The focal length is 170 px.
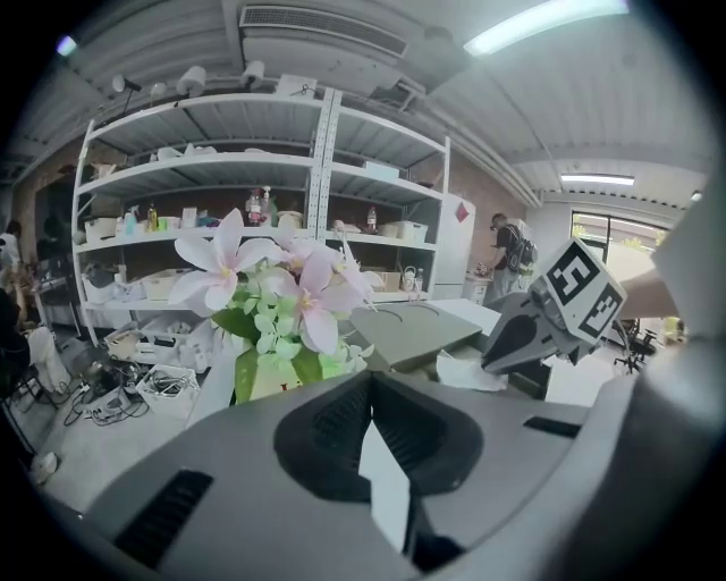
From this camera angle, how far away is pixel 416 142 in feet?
3.565

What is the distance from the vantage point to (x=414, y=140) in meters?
1.055

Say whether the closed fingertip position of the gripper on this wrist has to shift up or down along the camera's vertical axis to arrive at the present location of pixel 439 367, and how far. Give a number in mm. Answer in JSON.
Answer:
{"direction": "down", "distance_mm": 59}

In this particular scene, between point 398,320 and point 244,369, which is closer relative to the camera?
point 244,369

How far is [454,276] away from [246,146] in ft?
7.582

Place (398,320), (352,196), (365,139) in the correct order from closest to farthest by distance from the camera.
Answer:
(398,320), (365,139), (352,196)

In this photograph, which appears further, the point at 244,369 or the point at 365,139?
the point at 365,139

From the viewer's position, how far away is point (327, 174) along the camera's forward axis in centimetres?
88.4

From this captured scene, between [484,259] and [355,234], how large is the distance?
9.363ft

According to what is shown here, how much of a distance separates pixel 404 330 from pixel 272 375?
22.2 centimetres

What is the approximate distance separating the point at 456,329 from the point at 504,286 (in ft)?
7.768

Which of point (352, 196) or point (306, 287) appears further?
point (352, 196)

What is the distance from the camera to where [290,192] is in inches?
52.20

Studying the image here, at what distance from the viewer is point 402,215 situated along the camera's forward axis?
1.805 m

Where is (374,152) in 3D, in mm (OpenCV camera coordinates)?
(99, -1306, 1367)

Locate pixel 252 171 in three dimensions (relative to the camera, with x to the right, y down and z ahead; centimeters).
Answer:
(-74.2, -78.3, 87.9)

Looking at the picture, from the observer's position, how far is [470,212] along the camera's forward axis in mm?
1460

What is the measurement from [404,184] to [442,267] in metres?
0.825

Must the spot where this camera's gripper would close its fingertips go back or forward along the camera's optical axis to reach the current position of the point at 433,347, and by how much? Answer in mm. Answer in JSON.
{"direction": "forward", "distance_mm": 122}

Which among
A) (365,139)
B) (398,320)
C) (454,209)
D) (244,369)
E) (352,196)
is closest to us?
(244,369)

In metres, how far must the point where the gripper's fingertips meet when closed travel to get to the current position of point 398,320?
0.216

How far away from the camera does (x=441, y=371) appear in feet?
0.721

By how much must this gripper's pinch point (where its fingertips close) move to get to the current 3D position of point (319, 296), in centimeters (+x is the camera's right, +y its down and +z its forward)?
(-4.0, -4.9, 1.0)

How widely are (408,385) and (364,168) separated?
4.048 ft

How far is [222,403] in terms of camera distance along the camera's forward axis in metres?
0.147

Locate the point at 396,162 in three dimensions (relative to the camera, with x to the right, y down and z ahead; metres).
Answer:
(0.333, -1.328, 1.529)

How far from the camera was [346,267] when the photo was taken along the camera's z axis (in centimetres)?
13.9
